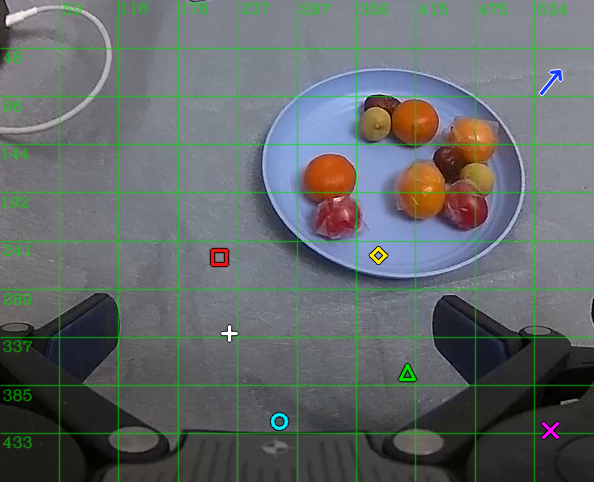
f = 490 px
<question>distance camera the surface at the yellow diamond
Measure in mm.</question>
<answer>336</answer>
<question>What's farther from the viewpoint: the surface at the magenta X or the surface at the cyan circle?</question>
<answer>surface at the cyan circle</answer>
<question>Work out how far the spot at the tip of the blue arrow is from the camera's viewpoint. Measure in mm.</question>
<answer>421</answer>
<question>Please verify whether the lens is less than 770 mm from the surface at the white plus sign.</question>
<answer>Yes</answer>
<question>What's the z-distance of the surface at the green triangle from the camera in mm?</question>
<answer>298</answer>
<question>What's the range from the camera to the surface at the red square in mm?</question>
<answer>341</answer>
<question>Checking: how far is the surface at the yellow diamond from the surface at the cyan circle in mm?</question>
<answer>132</answer>
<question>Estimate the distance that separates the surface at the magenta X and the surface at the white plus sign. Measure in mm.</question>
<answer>266</answer>
